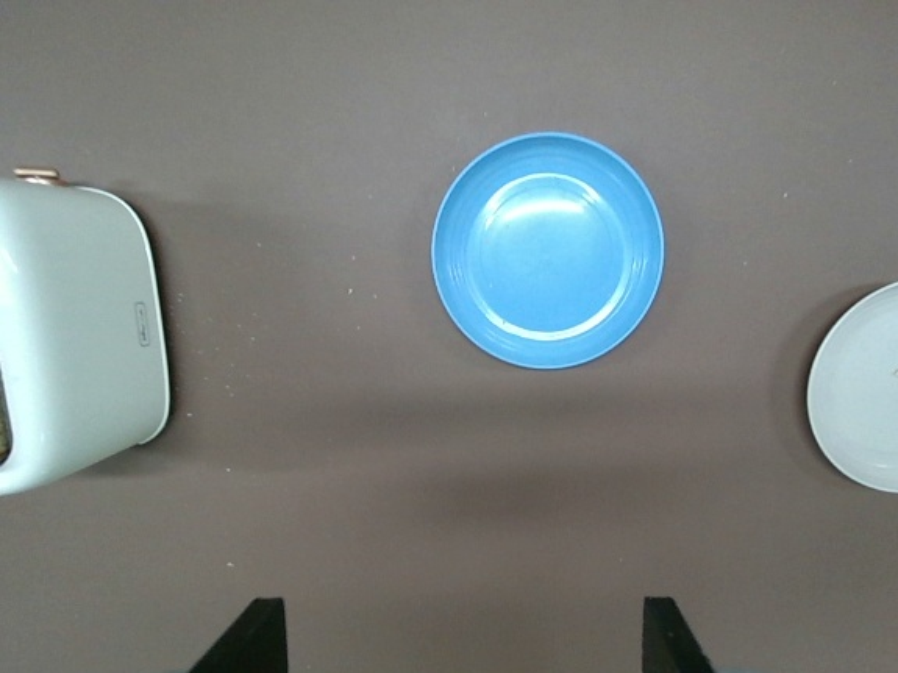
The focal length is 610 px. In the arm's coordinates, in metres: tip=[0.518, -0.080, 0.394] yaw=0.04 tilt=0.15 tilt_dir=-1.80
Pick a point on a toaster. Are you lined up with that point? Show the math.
Toaster: at (71, 334)
Spot straight below the gripper: (510, 350)
Offset right in the picture ~ -0.313 m
Offset up in the picture ~ 0.039 m
Picture right, in the arm's axes = (cos(yaw), sin(yaw)) = (cos(0.04), sin(0.04)) = (0.999, 0.040)
Picture up, in the arm's axes = (-sin(yaw), cos(yaw)) = (-0.040, 0.999)
Move = offset right * picture right + offset up * picture up = -0.313 * (0.999, 0.040) + 0.039 * (-0.040, 0.999) = (-0.314, 0.026) m
New position = tip + move = (0.518, -0.080) + (-0.314, 0.026) = (0.204, -0.054) m
Length of the move = sqrt((-0.314)**2 + 0.026**2) = 0.315 m
Lined up (within 0.02 m)? 0.315 >= 0.02, so no
